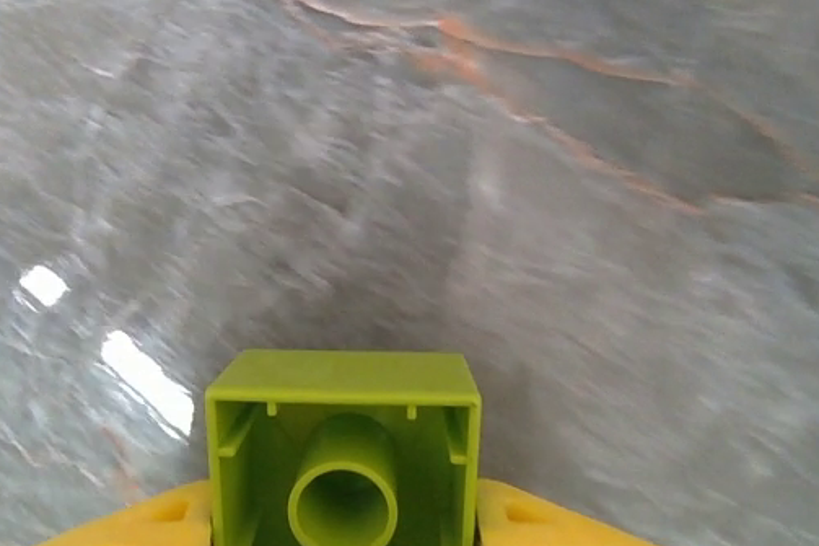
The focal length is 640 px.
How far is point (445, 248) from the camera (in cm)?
10.1
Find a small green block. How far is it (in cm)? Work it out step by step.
Pixel: (344, 450)
Endpoints: (214, 510), (474, 510)
Span in the image = 474 - 214 = 260 px
Real span ≈ 3.2 cm
Depth = focal length * real span / span in the image = 640 * 3.2 / 260 = 7.9 cm
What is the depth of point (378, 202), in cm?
10.0
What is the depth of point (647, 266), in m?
0.101
